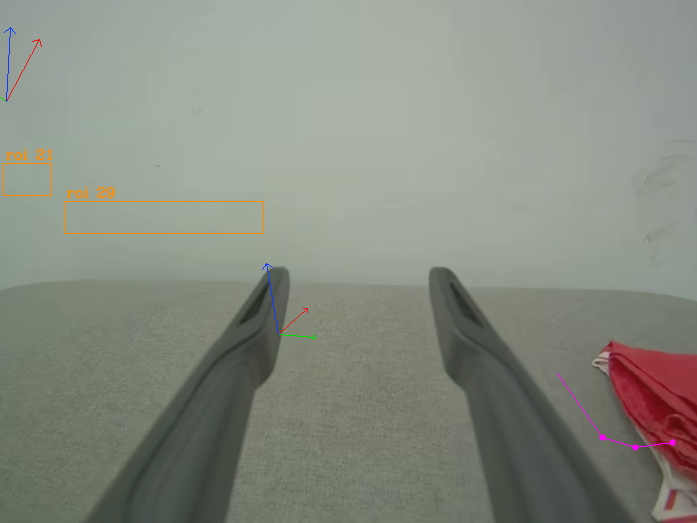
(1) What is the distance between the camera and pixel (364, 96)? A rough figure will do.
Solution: around 55 centimeters
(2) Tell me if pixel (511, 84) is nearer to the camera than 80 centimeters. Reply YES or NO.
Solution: YES
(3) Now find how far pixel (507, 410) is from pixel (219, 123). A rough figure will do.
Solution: around 66 centimeters
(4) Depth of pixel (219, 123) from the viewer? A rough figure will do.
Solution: around 61 centimeters
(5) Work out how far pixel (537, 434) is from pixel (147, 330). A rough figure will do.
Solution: around 44 centimeters
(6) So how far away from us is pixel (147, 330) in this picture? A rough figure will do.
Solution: around 41 centimeters
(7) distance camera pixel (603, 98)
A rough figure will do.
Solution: around 48 centimeters
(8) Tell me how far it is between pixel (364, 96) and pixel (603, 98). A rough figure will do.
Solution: around 35 centimeters
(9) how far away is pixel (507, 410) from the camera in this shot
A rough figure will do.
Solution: around 6 centimeters
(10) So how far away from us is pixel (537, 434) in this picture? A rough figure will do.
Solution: around 6 centimeters
